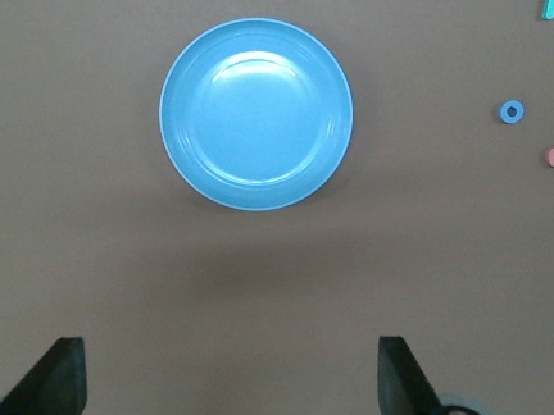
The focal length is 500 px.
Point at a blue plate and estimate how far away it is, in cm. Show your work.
Location: (255, 96)
Edges: (188, 46), (323, 181)
Apparent size = sqrt((323 - 188)^2 + (181 - 46)^2) = 191 px
True size: about 19.6 cm
Distance from the camera = focal length * true size / apparent size = 500 * 19.6 / 191 = 51.3 cm
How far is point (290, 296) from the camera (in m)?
0.564
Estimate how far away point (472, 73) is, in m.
0.528
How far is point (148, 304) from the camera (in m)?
0.564
